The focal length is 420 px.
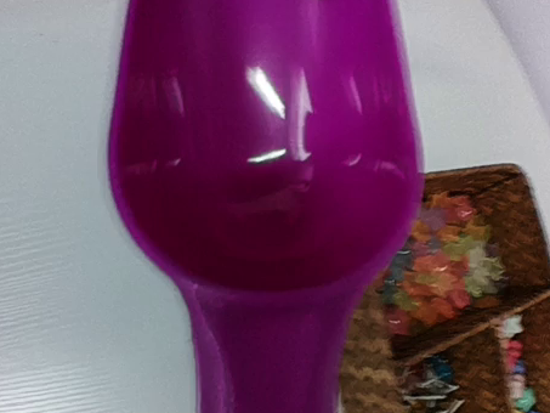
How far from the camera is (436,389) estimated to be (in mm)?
284

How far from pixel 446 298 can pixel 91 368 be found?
0.27m

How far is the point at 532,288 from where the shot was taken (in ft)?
1.02

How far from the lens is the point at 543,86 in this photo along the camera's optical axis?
1.648ft

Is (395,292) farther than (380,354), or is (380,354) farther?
(395,292)

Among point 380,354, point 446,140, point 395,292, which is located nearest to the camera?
point 380,354

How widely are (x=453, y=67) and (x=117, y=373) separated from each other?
46.1 centimetres

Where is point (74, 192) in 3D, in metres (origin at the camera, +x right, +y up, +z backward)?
(-0.137, 0.011, -0.264)

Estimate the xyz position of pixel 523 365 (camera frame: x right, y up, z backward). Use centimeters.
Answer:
(23.3, -14.2, -32.1)

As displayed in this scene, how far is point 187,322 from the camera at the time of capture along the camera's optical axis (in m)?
0.26

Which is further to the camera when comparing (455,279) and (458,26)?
(458,26)

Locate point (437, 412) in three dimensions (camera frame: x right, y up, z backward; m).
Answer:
(0.127, -0.155, -0.277)

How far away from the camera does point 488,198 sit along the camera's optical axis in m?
0.35

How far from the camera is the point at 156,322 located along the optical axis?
25.6 cm

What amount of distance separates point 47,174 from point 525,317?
409 mm

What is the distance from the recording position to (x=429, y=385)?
0.930 feet

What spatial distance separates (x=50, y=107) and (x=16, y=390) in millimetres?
202

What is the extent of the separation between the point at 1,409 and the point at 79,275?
0.11 meters

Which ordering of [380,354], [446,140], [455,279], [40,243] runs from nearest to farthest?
[380,354] < [40,243] < [455,279] < [446,140]

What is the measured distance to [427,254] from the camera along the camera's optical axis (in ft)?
1.06

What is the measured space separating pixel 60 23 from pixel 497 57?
51.9 centimetres

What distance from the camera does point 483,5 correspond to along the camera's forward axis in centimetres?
53.2

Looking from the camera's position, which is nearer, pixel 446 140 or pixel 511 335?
pixel 511 335
